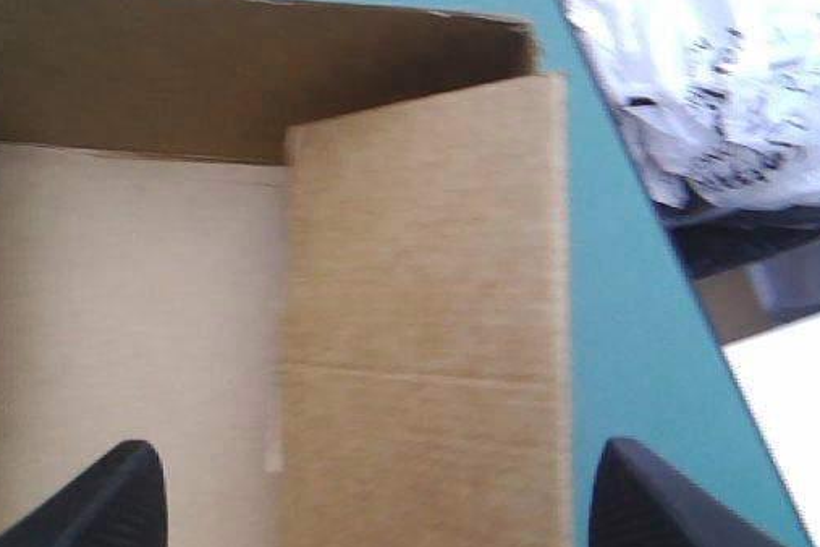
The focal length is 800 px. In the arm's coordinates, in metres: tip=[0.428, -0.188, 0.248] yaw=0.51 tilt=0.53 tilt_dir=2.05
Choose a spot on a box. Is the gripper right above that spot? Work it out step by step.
Box: pixel (104, 198)
Spot straight below the gripper: (356, 451)
Offset right in the image ≈ -0.101 m
Offset up in the image ≈ 0.096 m
Image right, in the arm's axes = (cos(yaw), sin(yaw)) = (cos(0.51), sin(0.51)) = (0.873, 0.488)
Image up, in the arm's axes = (-sin(yaw), cos(yaw)) = (-0.488, 0.873)
Move = offset right × image right + offset up × image up = -0.101 × (0.873, 0.488) + 0.096 × (-0.488, 0.873) = (-0.135, 0.035) m
Target = tip + move = (0.428, -0.188) + (-0.135, 0.035) = (0.293, -0.153) m
Distance to move = √((-0.135)² + 0.035²) = 0.139 m
Lined up (within 0.02 m)? 0.139 ≥ 0.02, so no
